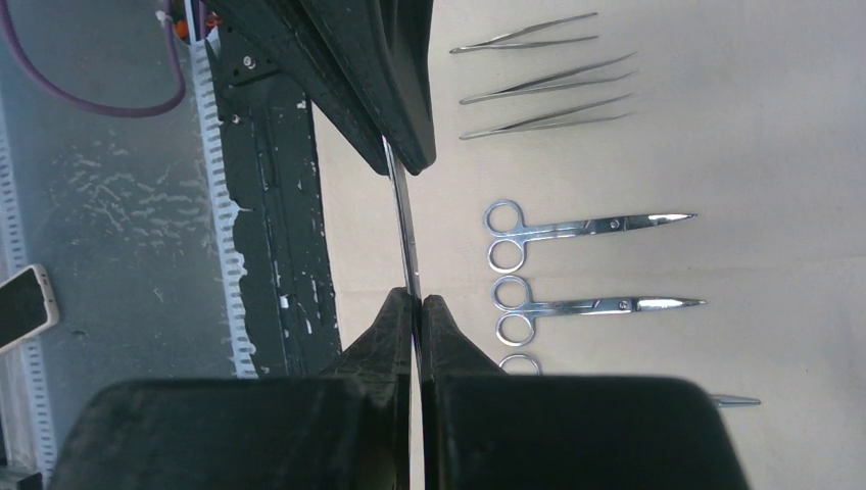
- lateral gap to the long thin tweezers at x=491, y=45: right: 0.05 m
